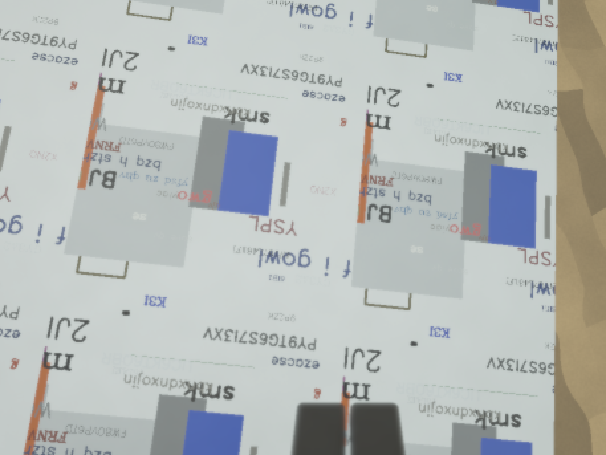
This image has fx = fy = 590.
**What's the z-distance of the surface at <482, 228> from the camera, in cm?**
Around 20.3 centimeters.

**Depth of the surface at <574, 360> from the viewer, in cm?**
Around 19.5 centimeters.

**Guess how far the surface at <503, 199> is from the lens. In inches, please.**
Around 8.1 inches.

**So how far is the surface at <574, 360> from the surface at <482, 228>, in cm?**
Around 5.4 centimeters.

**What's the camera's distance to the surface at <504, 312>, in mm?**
Around 197 millimeters.

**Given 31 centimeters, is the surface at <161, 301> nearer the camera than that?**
Yes.

